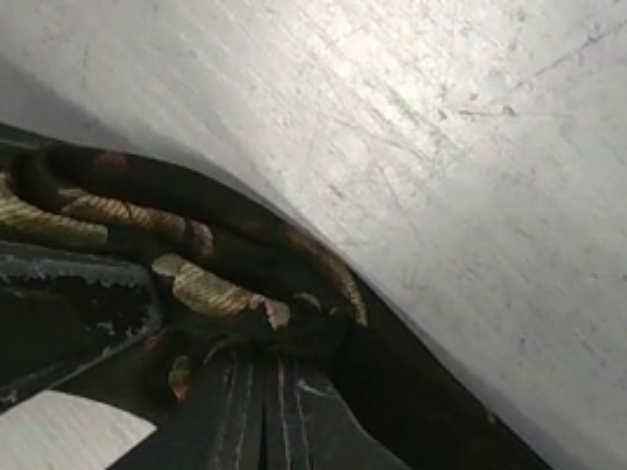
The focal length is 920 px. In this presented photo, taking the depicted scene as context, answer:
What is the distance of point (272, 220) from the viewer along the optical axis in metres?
0.151

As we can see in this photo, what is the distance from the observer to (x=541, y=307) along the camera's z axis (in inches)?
5.48

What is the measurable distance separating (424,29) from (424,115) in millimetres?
13

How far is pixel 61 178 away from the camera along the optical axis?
0.467 ft

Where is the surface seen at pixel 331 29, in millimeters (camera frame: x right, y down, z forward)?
(3, -31, 139)

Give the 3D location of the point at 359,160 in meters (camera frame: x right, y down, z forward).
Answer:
(0.007, -0.012, 0.144)

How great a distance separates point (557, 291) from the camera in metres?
0.138

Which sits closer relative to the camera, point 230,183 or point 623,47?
point 623,47

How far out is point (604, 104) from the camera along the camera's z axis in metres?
0.127

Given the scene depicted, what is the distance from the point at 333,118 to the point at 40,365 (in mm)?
57

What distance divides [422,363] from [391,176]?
0.100 ft

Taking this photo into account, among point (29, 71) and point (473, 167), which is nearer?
point (473, 167)

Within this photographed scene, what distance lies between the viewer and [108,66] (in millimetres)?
157

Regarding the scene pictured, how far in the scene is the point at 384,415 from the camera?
0.503 feet

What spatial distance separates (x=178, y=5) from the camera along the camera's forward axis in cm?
14.8

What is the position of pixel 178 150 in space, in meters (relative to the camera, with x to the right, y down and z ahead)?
(-0.023, -0.014, 0.156)

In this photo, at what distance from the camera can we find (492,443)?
0.147 meters

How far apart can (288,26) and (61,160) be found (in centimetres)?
4.1

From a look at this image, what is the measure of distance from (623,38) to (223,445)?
0.245ft
